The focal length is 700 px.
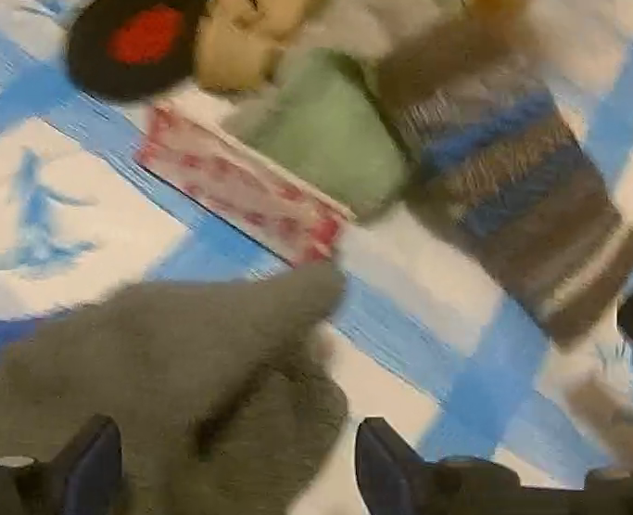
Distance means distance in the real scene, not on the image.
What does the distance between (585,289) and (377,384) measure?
0.346 feet

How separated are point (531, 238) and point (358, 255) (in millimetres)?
74

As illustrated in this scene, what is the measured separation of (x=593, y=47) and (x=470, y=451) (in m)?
0.316

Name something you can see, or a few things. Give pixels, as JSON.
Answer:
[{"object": "crumpled grey fleece cloth", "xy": [184, 363]}]

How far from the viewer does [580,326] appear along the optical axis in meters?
0.279

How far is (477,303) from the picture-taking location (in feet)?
0.918

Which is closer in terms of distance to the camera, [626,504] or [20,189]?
[626,504]

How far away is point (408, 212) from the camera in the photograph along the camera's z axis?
0.299 m

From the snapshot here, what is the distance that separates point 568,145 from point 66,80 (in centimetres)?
23.8

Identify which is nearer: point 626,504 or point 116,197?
point 626,504

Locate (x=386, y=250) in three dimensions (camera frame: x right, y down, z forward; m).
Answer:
(0.029, -0.003, 0.285)

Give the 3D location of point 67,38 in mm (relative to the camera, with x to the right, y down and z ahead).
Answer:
(-117, -105, 302)

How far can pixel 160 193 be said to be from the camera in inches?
10.82

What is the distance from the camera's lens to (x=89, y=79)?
0.973 ft

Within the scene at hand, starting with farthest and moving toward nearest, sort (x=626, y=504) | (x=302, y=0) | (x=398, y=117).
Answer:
(x=302, y=0)
(x=398, y=117)
(x=626, y=504)

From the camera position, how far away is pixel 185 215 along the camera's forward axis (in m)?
0.271

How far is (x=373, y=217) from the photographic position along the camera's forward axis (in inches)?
11.53

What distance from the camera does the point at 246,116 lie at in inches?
10.84
